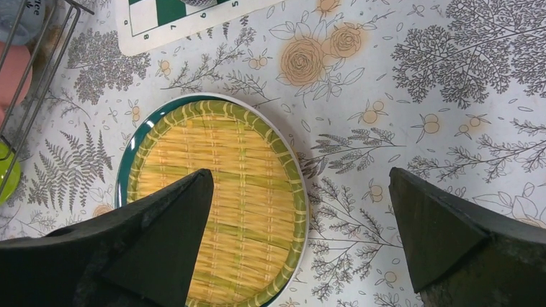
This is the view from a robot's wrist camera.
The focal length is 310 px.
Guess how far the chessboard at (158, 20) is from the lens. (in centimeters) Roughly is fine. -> 33 cm
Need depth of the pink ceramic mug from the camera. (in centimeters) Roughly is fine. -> 34 cm
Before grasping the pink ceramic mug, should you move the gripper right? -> nope
